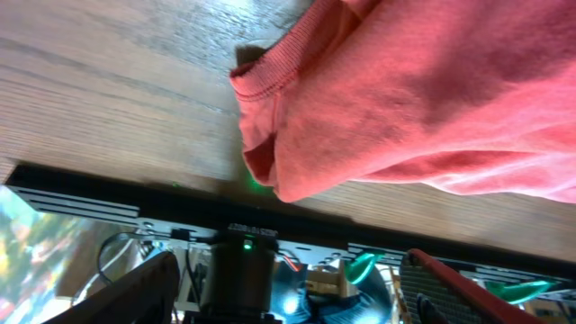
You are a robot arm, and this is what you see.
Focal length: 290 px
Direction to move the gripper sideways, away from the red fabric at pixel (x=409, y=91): left.
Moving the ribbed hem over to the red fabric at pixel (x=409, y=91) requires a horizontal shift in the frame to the right.
